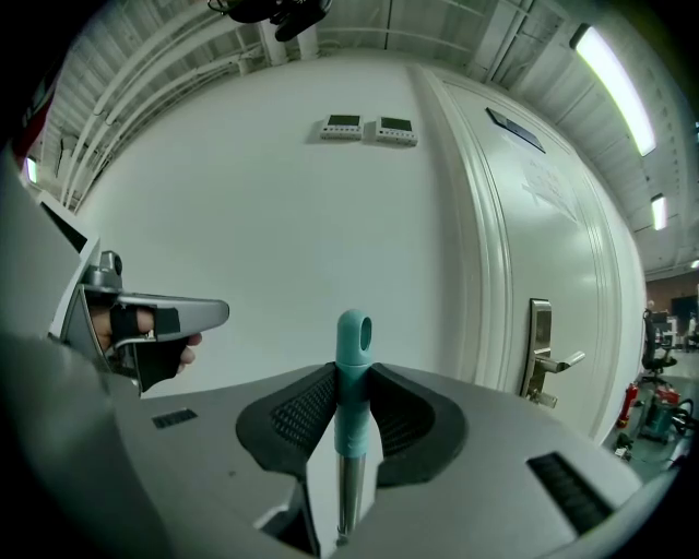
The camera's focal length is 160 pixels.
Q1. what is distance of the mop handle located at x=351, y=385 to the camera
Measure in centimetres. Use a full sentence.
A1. Seen from the camera, the mop handle located at x=351, y=385 lies at a depth of 9.4 cm.

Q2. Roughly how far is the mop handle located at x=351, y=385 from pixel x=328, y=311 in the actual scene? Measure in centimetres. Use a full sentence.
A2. The vector from the mop handle located at x=351, y=385 to pixel x=328, y=311 has a length of 13.7 cm.

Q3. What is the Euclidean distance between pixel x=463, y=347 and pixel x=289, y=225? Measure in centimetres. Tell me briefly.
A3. The estimated distance from pixel x=289, y=225 to pixel x=463, y=347 is 33.2 cm.

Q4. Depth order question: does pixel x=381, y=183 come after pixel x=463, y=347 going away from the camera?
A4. Yep

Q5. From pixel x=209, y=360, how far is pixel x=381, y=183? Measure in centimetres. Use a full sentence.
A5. A string stretched from pixel x=209, y=360 to pixel x=381, y=183 would measure 42.3 cm.

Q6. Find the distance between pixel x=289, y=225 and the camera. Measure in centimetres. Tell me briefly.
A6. Looking through the camera, pixel x=289, y=225 is about 24.5 cm away.

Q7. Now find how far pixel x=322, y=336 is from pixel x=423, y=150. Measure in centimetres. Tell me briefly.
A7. The Euclidean distance from pixel x=423, y=150 to pixel x=322, y=336 measures 40.7 cm.

